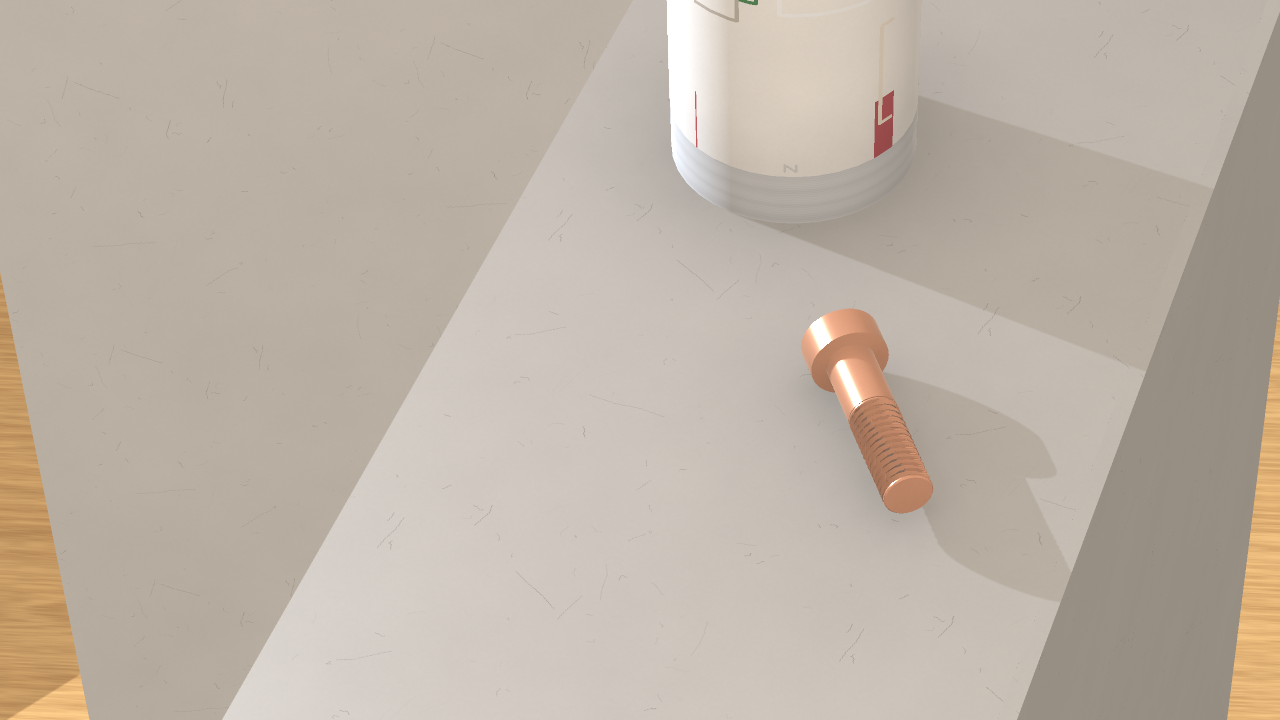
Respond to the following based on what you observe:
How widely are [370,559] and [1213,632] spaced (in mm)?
392

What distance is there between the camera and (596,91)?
0.937 m

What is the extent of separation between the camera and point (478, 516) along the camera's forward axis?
83.0cm

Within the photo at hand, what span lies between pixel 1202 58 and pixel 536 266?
0.183 m

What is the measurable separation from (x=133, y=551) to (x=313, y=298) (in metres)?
0.124

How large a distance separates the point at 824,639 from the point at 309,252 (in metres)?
0.379

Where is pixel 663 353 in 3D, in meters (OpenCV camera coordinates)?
(0.005, -0.002, 0.867)

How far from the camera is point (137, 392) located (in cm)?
117.0

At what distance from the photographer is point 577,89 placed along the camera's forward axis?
1.110 metres

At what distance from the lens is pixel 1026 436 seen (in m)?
0.844

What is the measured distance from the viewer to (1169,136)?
36.16 inches

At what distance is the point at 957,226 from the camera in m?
0.896

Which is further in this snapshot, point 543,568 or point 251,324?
point 251,324

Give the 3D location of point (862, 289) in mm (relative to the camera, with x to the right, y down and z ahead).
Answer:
(53, -17, 881)

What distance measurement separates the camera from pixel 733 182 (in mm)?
895

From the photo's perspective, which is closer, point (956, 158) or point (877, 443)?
point (877, 443)

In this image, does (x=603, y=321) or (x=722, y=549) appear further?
(x=603, y=321)

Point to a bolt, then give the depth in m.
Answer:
(868, 403), 0.833 m
